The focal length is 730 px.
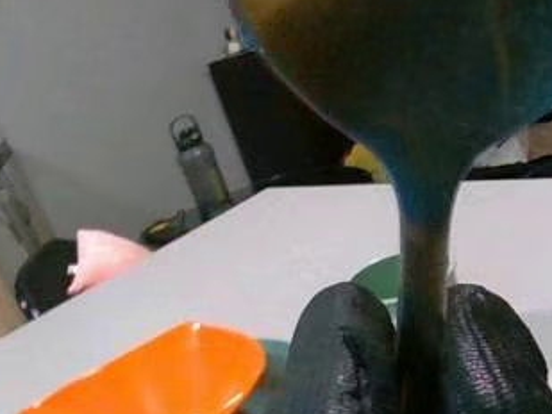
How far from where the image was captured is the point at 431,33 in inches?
3.09

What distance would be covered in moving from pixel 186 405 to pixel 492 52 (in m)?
0.482

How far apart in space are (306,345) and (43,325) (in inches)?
34.53

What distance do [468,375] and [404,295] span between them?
14 mm

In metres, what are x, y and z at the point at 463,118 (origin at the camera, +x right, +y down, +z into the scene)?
(0.022, -0.010, 0.082)

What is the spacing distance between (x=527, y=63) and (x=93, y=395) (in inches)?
20.27

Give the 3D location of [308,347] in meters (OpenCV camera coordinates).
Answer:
(0.004, 0.016, 0.079)

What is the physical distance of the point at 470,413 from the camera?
0.066 m

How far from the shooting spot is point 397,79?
0.267ft

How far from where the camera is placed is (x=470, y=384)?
70 millimetres

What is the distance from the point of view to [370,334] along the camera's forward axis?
0.080 meters

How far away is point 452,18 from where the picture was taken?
0.078 metres

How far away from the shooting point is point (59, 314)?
3.012ft

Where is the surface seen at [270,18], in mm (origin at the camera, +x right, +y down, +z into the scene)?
(0, -21, 83)

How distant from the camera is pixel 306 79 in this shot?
85 mm

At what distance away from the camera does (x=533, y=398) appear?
67mm
